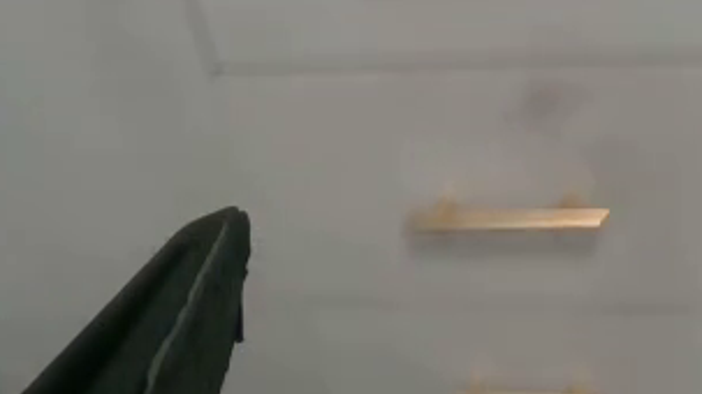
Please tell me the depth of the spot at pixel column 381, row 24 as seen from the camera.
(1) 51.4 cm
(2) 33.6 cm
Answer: (1)
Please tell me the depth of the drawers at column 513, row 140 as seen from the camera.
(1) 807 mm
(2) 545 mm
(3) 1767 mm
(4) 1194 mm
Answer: (2)
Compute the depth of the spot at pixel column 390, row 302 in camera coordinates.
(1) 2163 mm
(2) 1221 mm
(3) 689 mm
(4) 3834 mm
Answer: (3)
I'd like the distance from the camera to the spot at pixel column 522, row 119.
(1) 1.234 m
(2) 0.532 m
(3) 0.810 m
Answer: (2)
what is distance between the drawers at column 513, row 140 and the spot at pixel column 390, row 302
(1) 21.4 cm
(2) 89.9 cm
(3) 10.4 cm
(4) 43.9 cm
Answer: (1)
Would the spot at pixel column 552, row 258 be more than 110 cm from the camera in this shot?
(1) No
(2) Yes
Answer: (1)
